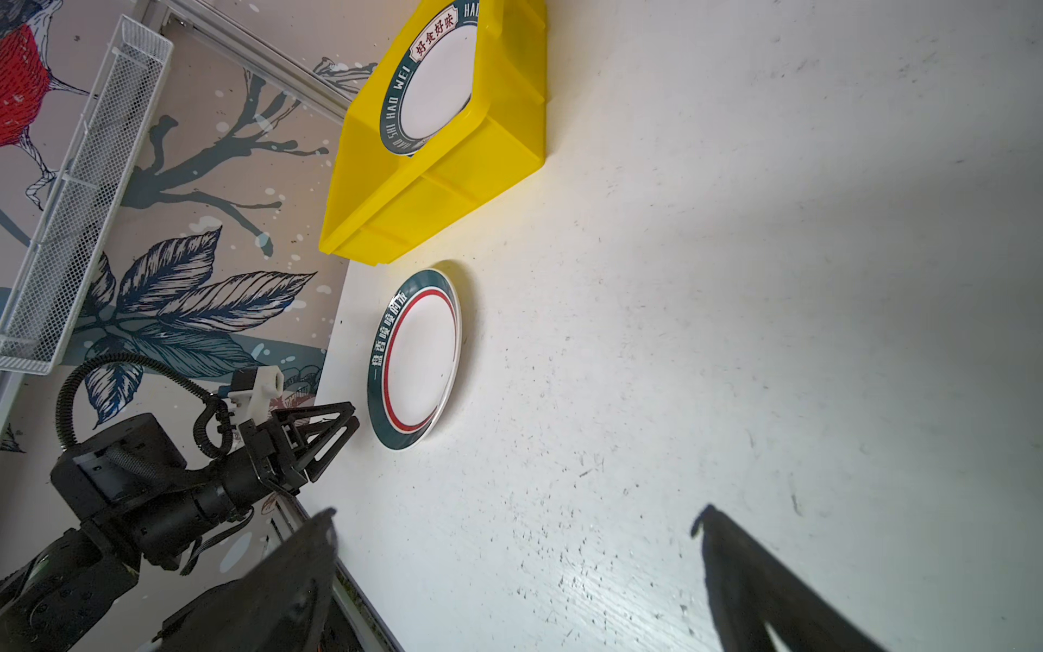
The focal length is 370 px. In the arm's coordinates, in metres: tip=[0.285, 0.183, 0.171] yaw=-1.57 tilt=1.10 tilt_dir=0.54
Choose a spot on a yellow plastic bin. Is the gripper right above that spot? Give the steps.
Yellow plastic bin: pixel (396, 198)
Where the gripper would land: (723, 505)
Gap right in the picture ≈ -0.247 m
Gap up in the picture ≈ 0.287 m
Picture right, in the arm's axes = (cos(yaw), sin(yaw)) = (cos(-1.57), sin(-1.57)) = (0.001, -1.000)
Picture up, in the arm's axes = (-sin(yaw), cos(yaw)) = (1.000, 0.001)
Move = gap right × picture right + gap up × picture up = -0.247 × (0.001, -1.000) + 0.287 × (1.000, 0.001) = (0.287, 0.247) m
Target = tip + move = (0.285, 0.183) + (0.287, 0.247) = (0.572, 0.430) m
Length of the move = √(0.287² + 0.247²) = 0.379 m
Lined up (within 0.02 m)? 0.379 ≥ 0.02, so no
